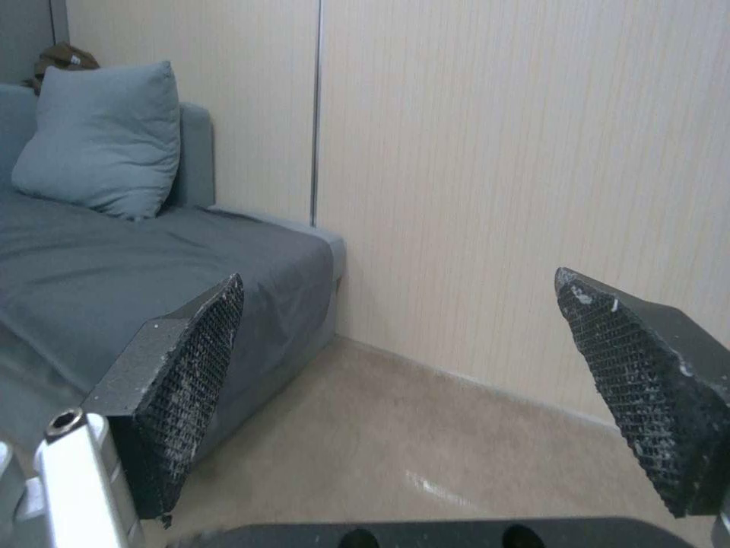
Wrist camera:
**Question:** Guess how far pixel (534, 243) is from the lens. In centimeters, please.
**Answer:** The camera is 102 cm from pixel (534, 243).

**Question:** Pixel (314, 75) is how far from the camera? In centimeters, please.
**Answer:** About 118 cm.

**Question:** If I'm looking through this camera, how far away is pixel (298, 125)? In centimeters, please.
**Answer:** Maybe 124 cm.

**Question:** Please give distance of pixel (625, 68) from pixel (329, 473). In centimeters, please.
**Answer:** Around 98 cm.

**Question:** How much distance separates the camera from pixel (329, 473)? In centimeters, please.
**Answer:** 81 cm, roughly.

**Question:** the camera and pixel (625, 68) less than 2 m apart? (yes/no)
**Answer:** yes

